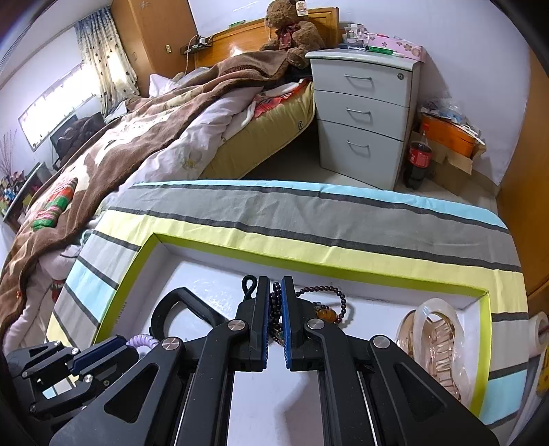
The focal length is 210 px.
Prompt: Which lies at a shorter distance from the camera: pixel (140, 213) or pixel (221, 149)? Reply in plain English.
Response: From the camera's viewpoint, the closer of pixel (140, 213) and pixel (221, 149) is pixel (140, 213).

Prompt: Which is farther away in this picture, pixel (279, 406) or pixel (259, 148)? Reply in plain English.
Response: Out of pixel (279, 406) and pixel (259, 148), the one further from the camera is pixel (259, 148).

Prompt: Give me the range from the camera to pixel (145, 70). Reply in plain English.
Response: In camera coordinates, pixel (145, 70) has a depth of 51.3 inches.

Prompt: Which is nearer to the camera, would you say: pixel (108, 299) or pixel (366, 98)? Reply in plain English.
Response: Out of pixel (108, 299) and pixel (366, 98), closest to the camera is pixel (108, 299).

